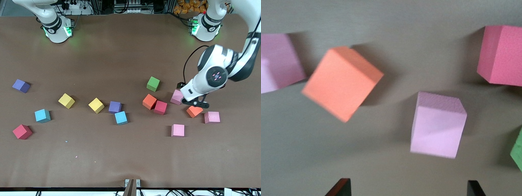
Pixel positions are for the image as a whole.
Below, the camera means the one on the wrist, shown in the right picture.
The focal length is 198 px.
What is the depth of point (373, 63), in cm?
26.8
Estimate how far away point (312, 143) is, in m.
0.32
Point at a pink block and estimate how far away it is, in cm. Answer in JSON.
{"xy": [437, 124], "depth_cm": 23.5}
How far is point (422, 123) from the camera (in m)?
0.23
